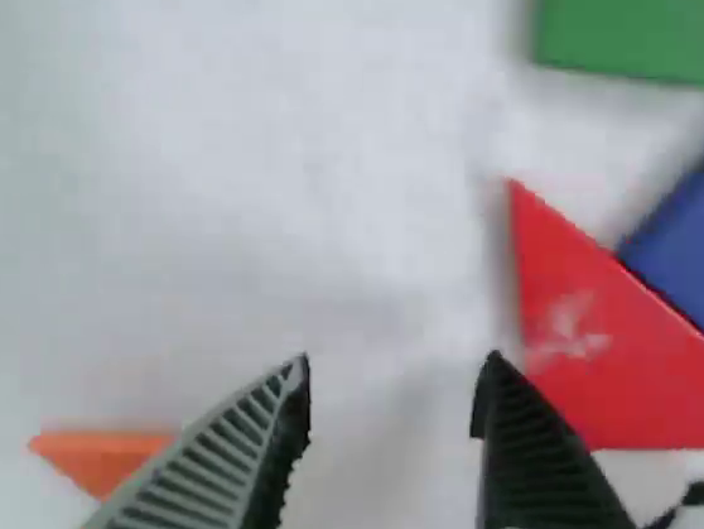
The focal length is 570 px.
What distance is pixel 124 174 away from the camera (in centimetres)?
15.1

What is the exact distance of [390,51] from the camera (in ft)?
0.43

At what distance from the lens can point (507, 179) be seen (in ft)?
0.45

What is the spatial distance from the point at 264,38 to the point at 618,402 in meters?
0.12

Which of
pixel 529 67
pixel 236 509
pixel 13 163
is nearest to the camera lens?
pixel 236 509

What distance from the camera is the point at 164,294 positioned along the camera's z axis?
16.1 centimetres

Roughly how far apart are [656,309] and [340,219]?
0.08m

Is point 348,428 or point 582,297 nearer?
point 582,297

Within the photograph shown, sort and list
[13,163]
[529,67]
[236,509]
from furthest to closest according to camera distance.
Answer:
[13,163] > [529,67] > [236,509]

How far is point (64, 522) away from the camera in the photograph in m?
0.20

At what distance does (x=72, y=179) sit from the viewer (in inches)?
6.03

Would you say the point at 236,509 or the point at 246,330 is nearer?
the point at 236,509

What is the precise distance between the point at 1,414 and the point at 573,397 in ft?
0.58

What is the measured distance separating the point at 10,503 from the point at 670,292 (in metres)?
0.22

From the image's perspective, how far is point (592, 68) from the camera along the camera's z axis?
0.12 metres

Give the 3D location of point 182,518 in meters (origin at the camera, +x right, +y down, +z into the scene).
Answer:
(-0.024, 0.036, 0.081)

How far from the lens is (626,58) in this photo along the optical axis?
0.380ft

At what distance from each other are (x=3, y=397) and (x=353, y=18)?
0.519 ft

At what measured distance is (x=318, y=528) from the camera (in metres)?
0.18

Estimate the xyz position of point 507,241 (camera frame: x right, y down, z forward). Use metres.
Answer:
(0.039, -0.006, 0.142)

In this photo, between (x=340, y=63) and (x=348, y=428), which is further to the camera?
(x=348, y=428)

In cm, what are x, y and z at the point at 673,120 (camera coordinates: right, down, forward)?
(7.1, -3.2, 12.8)
